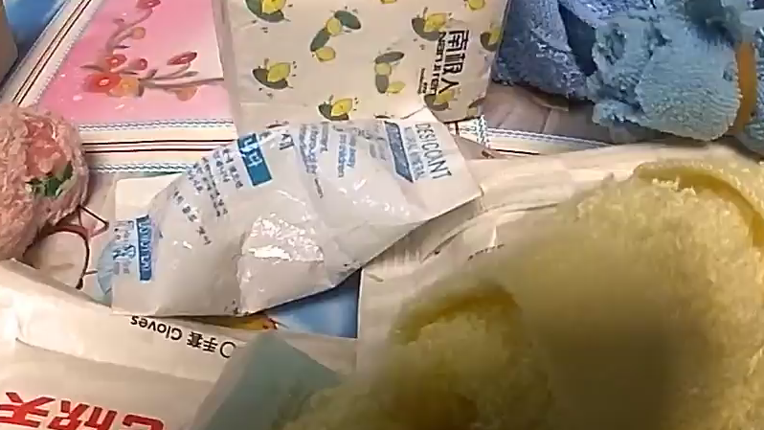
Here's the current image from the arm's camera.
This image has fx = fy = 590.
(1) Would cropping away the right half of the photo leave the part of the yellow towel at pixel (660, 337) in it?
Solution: No.
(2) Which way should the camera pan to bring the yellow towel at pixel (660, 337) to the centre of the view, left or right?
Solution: Right.
